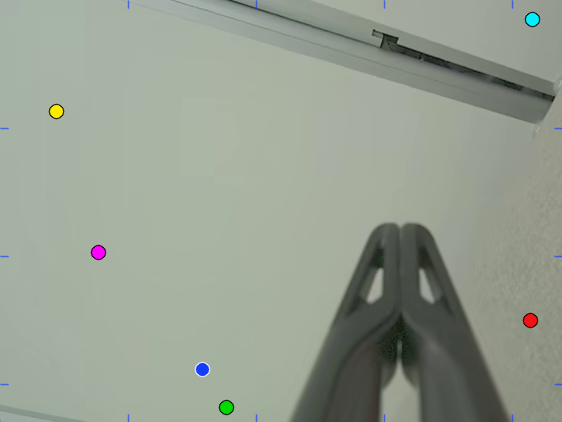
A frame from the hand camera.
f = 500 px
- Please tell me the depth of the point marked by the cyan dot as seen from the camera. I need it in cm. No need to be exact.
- 57 centimeters
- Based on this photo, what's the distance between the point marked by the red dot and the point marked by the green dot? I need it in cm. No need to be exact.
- 97 centimeters
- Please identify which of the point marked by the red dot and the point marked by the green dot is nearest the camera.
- The point marked by the red dot
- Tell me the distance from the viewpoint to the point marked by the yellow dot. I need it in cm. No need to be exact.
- 82 centimeters
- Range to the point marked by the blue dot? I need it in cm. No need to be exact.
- 108 centimeters
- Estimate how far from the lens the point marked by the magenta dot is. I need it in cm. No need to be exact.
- 96 centimeters
